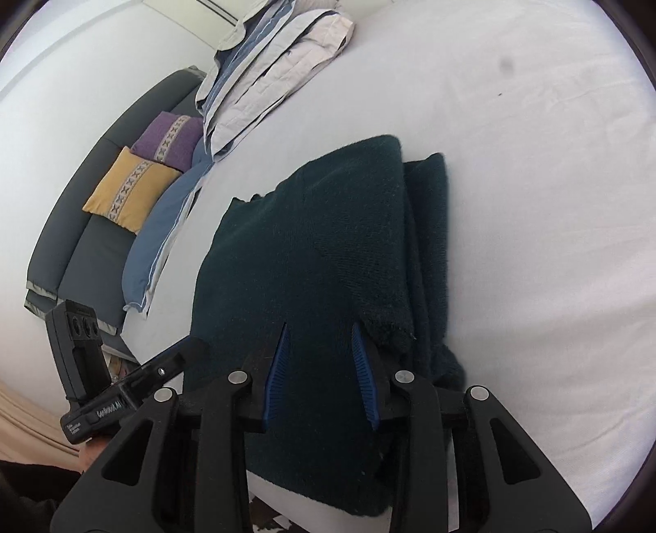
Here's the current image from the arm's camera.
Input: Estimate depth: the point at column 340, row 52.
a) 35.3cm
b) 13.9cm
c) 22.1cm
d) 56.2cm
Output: d)
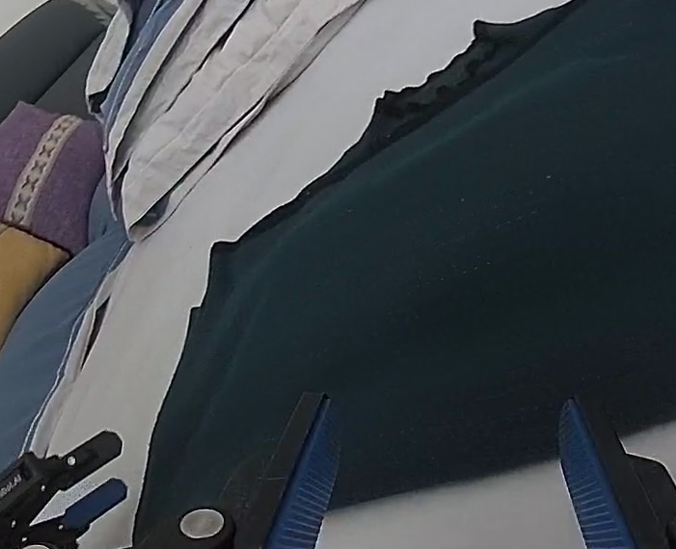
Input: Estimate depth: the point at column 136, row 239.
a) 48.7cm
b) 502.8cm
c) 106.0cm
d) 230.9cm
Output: c)
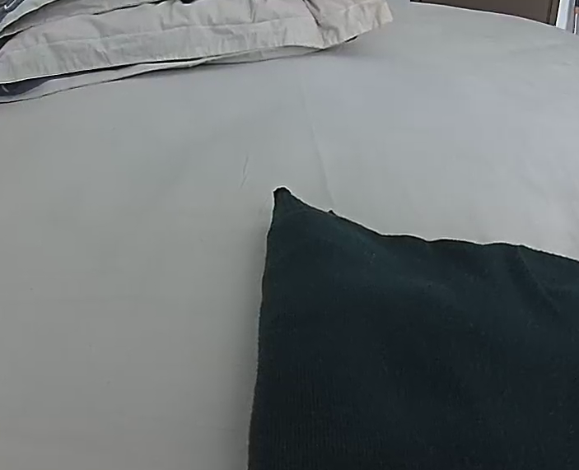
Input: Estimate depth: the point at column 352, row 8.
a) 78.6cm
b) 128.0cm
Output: a)
